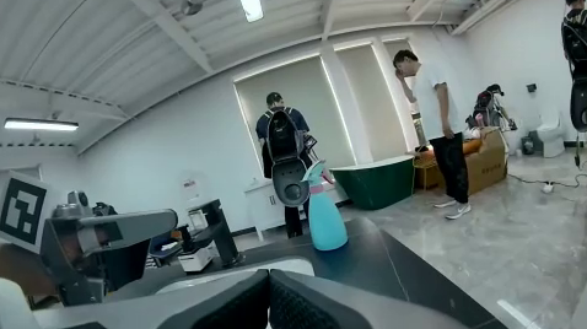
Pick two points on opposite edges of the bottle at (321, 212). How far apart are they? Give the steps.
Real span ≈ 18.9 cm
Edge pixels: (307, 170), (333, 248)
Apparent span = √((333 − 307)² + (248 − 170)²) = 82 px
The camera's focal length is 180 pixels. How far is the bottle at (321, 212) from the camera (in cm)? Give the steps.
Depth = focal length × real span / apparent span = 180 × 18.9 / 82 = 41.5 cm
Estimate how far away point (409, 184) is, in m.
2.14
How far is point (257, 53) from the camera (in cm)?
259.9
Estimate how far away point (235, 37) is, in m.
2.33
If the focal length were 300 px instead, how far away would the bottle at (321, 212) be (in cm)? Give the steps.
Depth = focal length × real span / apparent span = 300 × 18.9 / 82 = 69.1 cm
